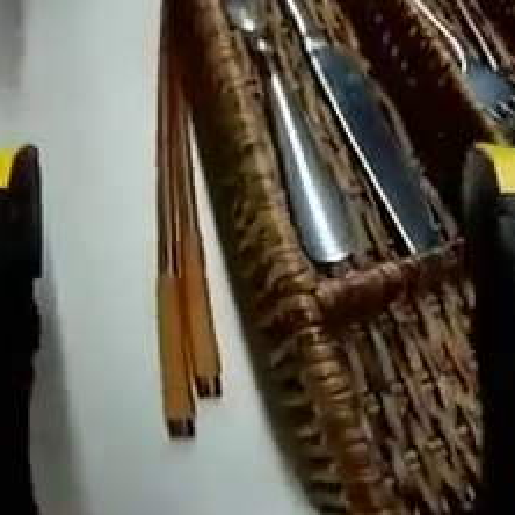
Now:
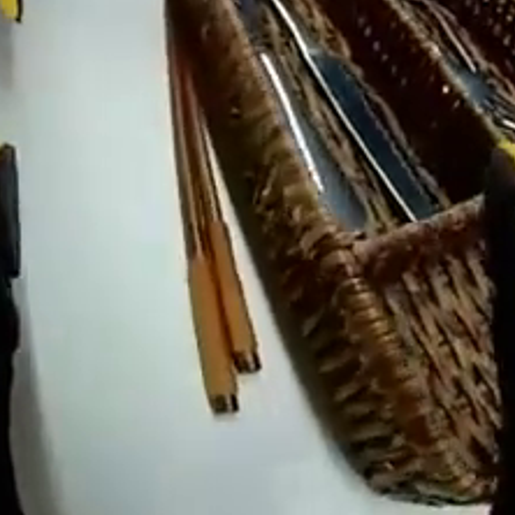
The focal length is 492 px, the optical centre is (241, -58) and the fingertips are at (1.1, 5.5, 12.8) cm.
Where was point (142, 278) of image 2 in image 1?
[120, 289]
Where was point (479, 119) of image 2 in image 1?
[484, 124]
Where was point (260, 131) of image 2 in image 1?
[235, 142]
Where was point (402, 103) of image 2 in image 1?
[410, 105]
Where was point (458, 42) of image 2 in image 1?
[479, 34]
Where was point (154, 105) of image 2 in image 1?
[144, 104]
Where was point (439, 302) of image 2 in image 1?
[428, 334]
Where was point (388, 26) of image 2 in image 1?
[398, 18]
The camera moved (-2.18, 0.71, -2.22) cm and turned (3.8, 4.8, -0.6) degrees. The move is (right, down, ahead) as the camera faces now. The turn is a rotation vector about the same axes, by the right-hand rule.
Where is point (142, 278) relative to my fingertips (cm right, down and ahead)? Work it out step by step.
In image 1: (120, 289)
Lens distortion: too large to triangulate
Depth by eye ≈ 14.3 cm
Right of the camera ≈ -3.5 cm
Down from the camera ≈ 12.0 cm
Offset = (right, down, depth) - fingertips = (-3.5, 12.0, 14.3) - (1.1, 5.5, 12.8) = (-4.6, 6.5, 1.5) cm
If I closed now, would that point be between the fingertips? no
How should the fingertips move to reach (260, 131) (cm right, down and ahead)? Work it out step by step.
In image 1: (235, 142)
Lens distortion: noticeable, but triangulation still works here
Corrected for the turn = (235, 142) rotated by (-3.8, -4.8, 0.6) degrees = (190, 182)
Disparity in x = 190 - 260 = -70 px
Pixels from centre = 190 - 241 = -51 px
Depth = (focal length * move right - pixels from centre * move ahead) / disparity = (492 * (-2.18) - (-51) * (-2.22)) / (-70) = (-1072.56 - 113.22) / (-70) = -1185.78 / (-70) = 16.9 cm
Right of the camera ≈ 0.7 cm
Down from the camera ≈ 6.8 cm
Offset = (right, down, depth) - fingertips = (0.7, 6.8, 16.9) - (1.1, 5.5, 12.8) = (-0.4, 1.3, 4.1) cm
If I closed now, would that point be between the fingertips? no
